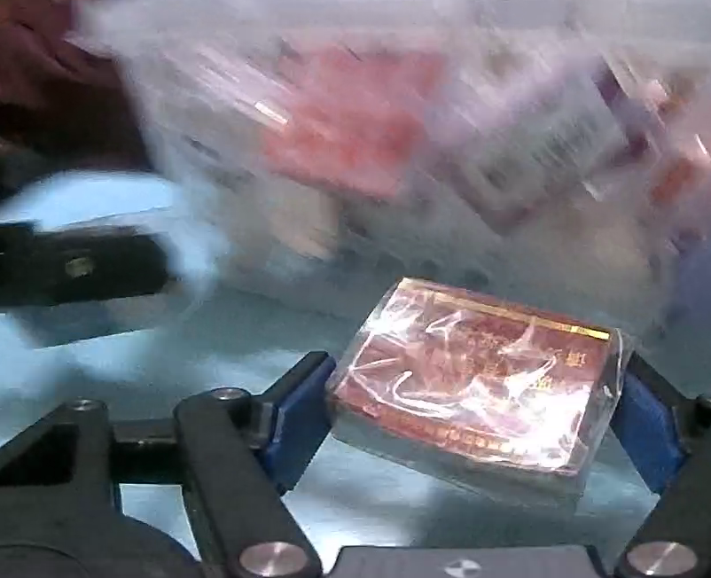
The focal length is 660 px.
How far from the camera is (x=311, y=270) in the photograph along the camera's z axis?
257 mm

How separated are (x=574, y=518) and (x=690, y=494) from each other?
0.340ft

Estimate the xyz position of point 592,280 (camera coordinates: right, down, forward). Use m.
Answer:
(0.071, -0.002, 0.191)

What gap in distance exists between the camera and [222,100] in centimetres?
22.4

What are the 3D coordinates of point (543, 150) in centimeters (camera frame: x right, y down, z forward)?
(5.1, -3.8, 17.3)

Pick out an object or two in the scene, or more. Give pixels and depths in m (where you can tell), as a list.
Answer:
- red cellophane-wrapped box (472, 397): 0.120 m
- clear plastic basket (481, 113)

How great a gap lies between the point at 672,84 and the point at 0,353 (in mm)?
285

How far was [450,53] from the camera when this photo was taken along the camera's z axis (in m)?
0.167

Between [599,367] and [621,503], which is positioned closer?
[599,367]

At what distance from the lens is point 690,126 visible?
0.148m

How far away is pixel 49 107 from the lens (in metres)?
0.879

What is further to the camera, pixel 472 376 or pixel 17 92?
pixel 17 92

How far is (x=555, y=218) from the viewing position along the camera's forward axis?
0.608 ft

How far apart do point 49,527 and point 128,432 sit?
31mm

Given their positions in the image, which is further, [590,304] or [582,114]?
[590,304]

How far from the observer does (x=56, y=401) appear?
0.785 feet

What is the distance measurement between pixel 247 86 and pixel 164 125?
0.057 metres

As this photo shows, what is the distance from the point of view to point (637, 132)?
0.511 ft
